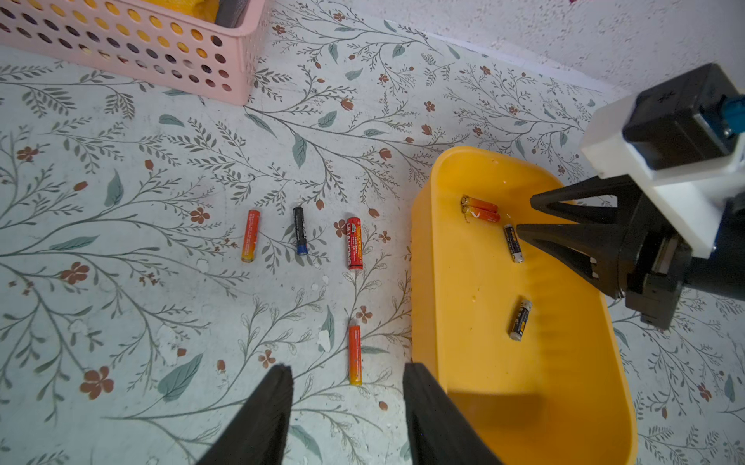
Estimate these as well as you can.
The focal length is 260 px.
Prompt: The orange battery near <252, 225> vs. the black battery near <524, 312> — which is nearer the gripper?
Response: orange battery

Prompt: Where is the yellow box near <541, 396> left-right relative to the gripper fingers, and how far? (in centimeters) Roughly is fine. Number only. Use signs: + is right.
Response: +18

Prompt: Looking through the gripper camera, what's the vertical distance between the gripper's aim line and the yellow box near <541, 396>? (in centimeters) Roughly is fine. Number only. Count up as positive.
Response: -15

